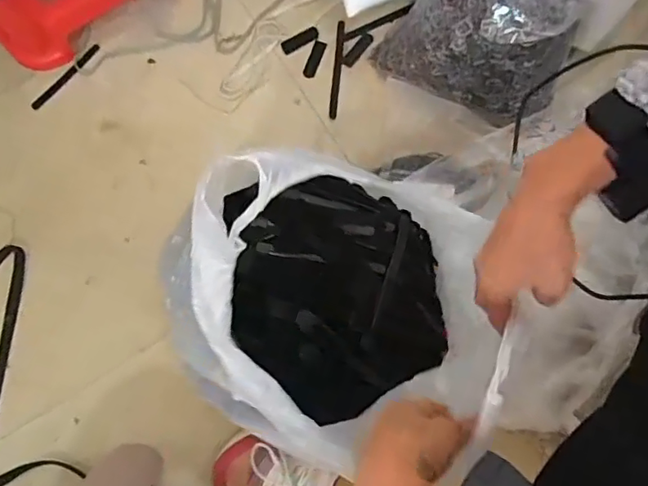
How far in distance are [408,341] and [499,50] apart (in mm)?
346

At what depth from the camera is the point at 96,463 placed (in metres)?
0.661

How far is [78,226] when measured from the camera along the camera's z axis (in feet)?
2.357

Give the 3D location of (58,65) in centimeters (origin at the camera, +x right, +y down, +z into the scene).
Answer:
(-37.7, -25.2, 76.4)

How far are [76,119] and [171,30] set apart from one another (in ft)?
0.607

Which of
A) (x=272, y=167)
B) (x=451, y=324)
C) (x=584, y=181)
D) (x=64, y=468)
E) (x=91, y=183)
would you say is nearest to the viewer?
(x=584, y=181)

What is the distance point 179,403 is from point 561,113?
581mm

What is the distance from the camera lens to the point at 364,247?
535mm

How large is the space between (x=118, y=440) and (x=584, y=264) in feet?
1.929

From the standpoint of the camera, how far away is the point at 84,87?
755mm

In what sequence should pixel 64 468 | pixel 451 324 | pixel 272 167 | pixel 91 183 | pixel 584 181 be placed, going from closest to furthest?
1. pixel 584 181
2. pixel 272 167
3. pixel 451 324
4. pixel 64 468
5. pixel 91 183

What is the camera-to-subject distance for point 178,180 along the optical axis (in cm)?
73.3

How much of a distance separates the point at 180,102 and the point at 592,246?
548mm

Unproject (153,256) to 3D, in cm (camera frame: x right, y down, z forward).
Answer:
(-22.9, 1.9, 71.9)

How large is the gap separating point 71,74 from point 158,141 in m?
0.168

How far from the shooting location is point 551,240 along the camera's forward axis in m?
0.366

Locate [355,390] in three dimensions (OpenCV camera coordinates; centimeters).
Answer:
(3.1, 14.5, 52.9)

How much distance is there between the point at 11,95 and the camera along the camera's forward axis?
2.507 feet

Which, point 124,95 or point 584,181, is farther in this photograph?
point 124,95

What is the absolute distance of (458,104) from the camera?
0.651 metres

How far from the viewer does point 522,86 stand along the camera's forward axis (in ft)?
2.103

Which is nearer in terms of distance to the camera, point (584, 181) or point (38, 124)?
point (584, 181)

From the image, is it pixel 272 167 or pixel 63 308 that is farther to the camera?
pixel 63 308
